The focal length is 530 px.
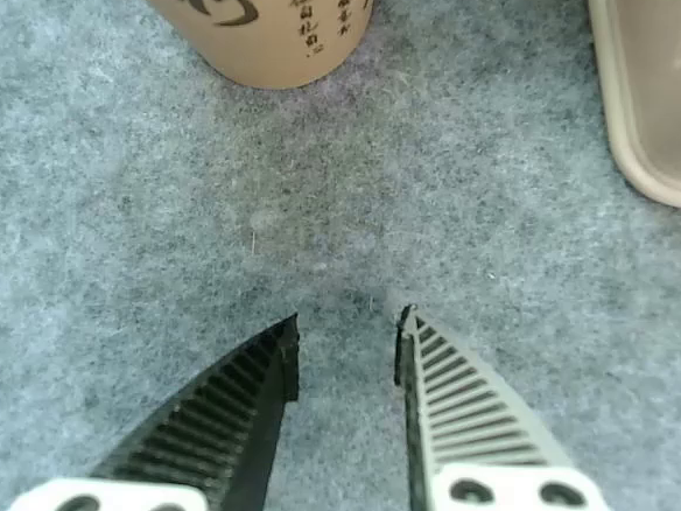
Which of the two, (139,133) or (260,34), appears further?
(139,133)

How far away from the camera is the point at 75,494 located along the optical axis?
2.88 inches

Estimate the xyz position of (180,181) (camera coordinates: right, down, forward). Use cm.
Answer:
(-4.3, -2.0, 14.0)

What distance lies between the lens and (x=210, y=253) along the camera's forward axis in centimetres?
13.6

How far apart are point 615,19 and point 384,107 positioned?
0.057m

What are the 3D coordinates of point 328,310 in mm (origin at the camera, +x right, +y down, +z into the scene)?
(-3, 14, 134)

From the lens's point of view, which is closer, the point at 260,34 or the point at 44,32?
the point at 260,34

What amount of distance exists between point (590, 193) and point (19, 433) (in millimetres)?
159

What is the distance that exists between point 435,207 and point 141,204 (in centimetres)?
7.7

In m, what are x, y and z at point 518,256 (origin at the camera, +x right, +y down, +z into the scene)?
(0.044, 0.000, 0.131)

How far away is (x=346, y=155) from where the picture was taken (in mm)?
138

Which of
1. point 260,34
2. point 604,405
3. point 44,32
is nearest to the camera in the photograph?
point 260,34

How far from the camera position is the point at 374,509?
0.129 metres

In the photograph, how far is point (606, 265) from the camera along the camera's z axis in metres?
0.129

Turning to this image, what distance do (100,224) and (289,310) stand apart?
0.056 meters

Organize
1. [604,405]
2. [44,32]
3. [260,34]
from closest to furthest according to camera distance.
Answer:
[260,34] → [604,405] → [44,32]

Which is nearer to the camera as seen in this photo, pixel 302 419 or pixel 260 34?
pixel 260 34

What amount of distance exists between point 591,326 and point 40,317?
0.141m

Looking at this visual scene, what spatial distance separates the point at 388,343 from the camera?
0.132 meters

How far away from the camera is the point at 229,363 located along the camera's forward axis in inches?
4.33

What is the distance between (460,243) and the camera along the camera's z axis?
133mm

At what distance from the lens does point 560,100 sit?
0.134 m

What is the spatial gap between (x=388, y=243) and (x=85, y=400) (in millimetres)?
88
